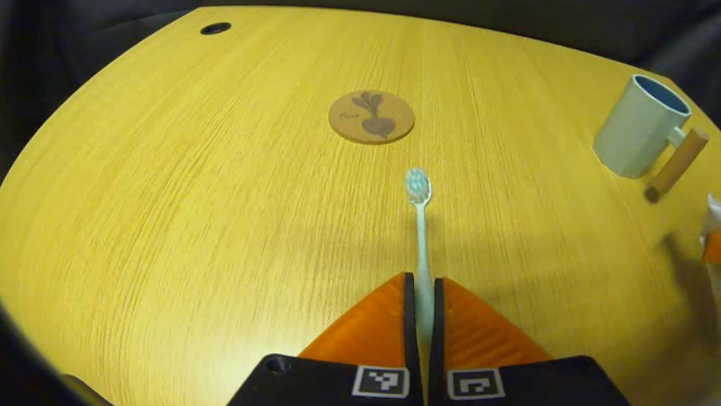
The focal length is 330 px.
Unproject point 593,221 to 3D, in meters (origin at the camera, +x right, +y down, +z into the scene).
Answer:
(0.199, 0.026, 0.230)

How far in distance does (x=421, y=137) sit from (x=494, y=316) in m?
0.222

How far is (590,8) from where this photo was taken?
383 millimetres

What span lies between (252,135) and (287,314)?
0.185 meters

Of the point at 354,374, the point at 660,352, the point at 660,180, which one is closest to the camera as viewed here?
the point at 354,374

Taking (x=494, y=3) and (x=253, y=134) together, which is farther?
(x=494, y=3)

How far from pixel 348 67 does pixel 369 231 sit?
0.262 m

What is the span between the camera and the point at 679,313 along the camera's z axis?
16.1 cm

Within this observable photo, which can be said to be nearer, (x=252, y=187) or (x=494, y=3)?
(x=252, y=187)

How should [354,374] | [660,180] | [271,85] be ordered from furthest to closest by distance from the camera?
1. [271,85]
2. [660,180]
3. [354,374]

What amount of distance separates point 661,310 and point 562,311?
4.12 inches

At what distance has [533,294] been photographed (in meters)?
0.194

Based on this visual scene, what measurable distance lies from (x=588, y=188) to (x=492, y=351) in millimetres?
251

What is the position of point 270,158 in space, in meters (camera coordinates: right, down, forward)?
(-0.078, -0.040, 0.269)

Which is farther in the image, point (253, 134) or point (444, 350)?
point (253, 134)

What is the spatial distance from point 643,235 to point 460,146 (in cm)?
20.7

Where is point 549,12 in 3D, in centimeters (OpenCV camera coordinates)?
(33.2, -38.9, 41.9)

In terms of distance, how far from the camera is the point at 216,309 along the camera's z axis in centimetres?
18.5

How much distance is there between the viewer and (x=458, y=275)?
0.677ft

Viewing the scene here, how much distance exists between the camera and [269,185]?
25.1 centimetres

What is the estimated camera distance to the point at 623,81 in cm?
40.4

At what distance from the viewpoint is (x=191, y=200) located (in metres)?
0.235

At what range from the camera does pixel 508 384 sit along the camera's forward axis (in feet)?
0.217
